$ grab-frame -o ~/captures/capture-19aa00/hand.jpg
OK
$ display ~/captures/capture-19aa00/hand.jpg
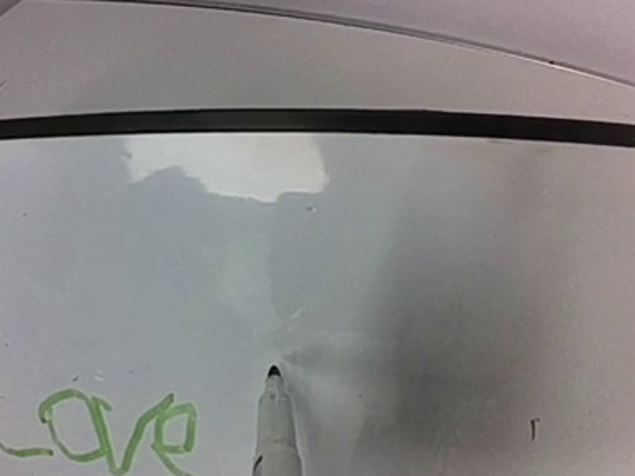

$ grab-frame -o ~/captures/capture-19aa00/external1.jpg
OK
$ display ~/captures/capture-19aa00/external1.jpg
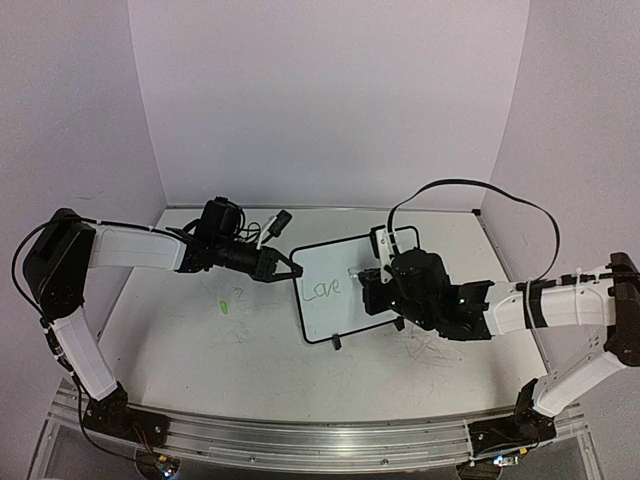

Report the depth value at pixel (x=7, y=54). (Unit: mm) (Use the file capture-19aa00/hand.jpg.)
roughly 584 mm
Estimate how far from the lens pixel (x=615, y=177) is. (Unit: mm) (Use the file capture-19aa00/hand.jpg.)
roughly 129 mm
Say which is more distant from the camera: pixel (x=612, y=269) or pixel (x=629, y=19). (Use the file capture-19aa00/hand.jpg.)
pixel (x=629, y=19)
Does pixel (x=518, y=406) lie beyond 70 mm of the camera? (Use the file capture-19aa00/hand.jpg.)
yes
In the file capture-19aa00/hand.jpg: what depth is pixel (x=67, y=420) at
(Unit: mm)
roughly 163 mm
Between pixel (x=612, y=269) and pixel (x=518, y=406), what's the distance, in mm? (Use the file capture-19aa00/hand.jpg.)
roughly 45 mm
